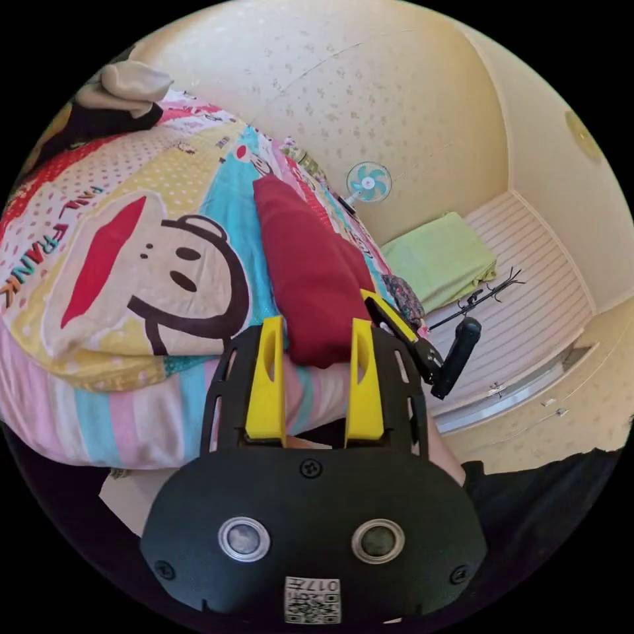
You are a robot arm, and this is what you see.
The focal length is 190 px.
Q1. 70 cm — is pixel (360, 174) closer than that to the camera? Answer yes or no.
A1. no

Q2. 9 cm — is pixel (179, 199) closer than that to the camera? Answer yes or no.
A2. no

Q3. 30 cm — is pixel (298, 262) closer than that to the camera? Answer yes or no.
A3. yes

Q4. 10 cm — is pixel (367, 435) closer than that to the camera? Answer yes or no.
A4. yes

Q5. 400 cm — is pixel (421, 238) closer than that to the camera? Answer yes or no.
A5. yes

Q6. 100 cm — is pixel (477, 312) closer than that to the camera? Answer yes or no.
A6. no

